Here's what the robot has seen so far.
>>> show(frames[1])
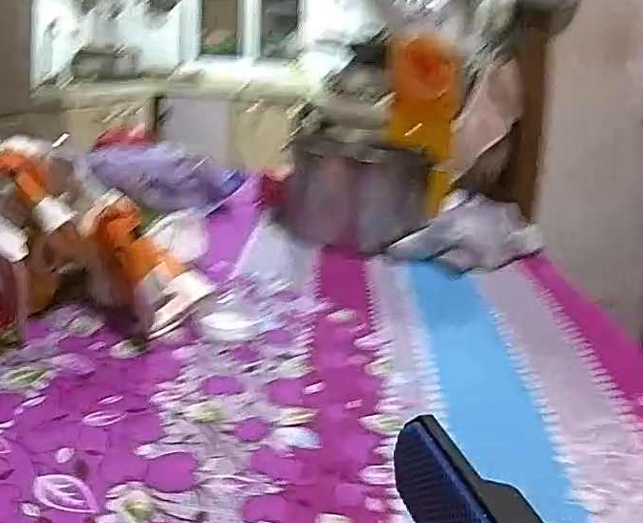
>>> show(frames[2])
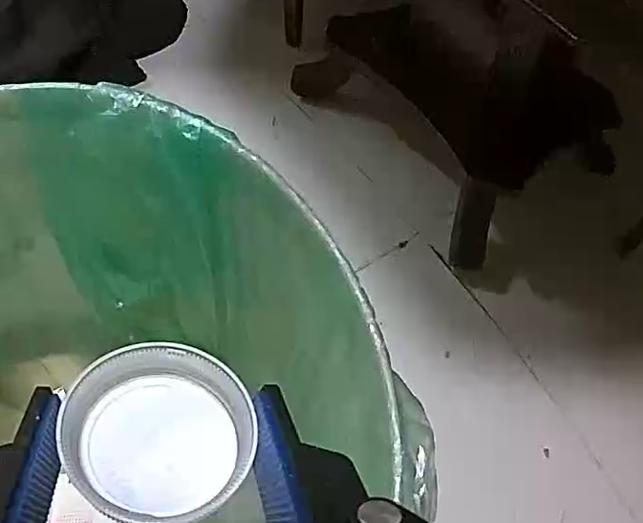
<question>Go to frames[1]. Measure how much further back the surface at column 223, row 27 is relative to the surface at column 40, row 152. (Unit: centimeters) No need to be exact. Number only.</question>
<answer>313</answer>
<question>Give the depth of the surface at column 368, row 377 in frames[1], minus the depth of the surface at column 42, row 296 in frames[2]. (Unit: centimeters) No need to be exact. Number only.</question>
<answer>6</answer>
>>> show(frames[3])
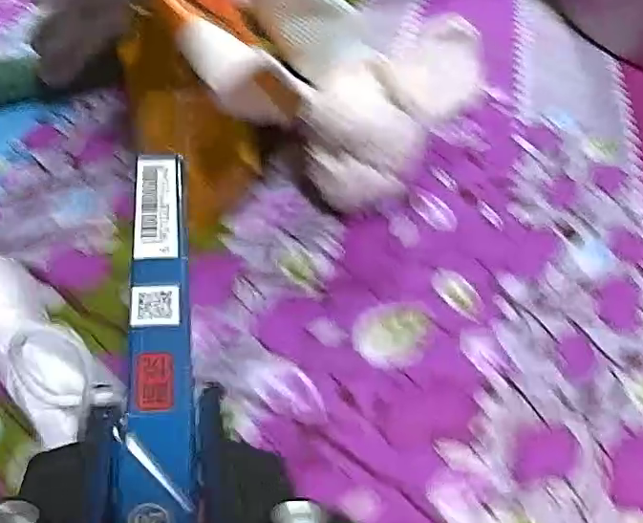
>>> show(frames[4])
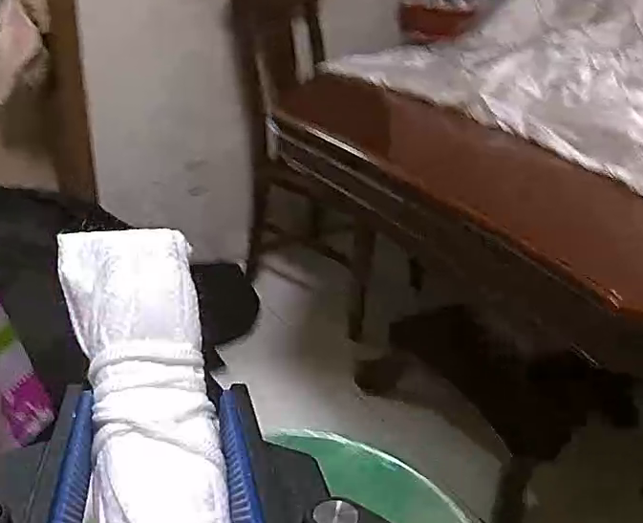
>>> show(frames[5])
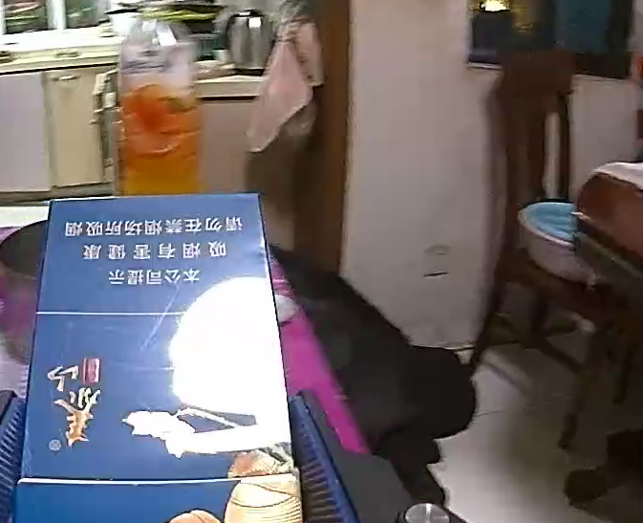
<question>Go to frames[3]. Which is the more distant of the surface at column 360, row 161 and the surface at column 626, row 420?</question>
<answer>surface at column 360, row 161</answer>
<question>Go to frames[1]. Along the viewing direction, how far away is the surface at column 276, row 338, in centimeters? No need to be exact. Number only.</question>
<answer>34</answer>
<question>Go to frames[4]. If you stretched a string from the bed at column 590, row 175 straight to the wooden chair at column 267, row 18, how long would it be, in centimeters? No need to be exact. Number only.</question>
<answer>111</answer>
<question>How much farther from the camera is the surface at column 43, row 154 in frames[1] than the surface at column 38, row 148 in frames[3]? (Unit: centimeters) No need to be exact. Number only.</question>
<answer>11</answer>
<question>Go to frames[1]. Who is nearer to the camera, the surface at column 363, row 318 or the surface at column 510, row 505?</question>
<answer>surface at column 510, row 505</answer>
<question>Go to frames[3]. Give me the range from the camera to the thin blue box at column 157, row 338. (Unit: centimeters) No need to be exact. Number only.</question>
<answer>12</answer>
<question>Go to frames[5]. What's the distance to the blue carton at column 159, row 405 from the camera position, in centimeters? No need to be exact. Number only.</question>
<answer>11</answer>
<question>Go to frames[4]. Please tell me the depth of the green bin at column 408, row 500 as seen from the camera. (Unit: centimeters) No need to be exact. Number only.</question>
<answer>34</answer>
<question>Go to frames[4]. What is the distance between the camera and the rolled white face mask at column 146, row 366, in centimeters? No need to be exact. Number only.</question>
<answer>12</answer>
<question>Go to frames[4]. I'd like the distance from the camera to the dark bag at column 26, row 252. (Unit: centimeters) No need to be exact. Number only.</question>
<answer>133</answer>
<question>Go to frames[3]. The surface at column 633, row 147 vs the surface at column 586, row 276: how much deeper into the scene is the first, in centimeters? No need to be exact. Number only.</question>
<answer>5</answer>
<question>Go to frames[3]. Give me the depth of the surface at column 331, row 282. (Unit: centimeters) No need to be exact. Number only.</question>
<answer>19</answer>
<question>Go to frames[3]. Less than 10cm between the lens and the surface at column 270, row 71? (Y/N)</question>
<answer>N</answer>
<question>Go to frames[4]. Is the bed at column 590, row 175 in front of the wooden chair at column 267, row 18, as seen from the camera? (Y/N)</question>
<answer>Y</answer>
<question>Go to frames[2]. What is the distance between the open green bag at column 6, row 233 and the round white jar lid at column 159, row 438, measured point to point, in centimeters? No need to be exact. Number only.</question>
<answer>15</answer>
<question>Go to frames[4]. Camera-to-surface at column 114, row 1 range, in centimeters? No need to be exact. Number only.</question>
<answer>133</answer>
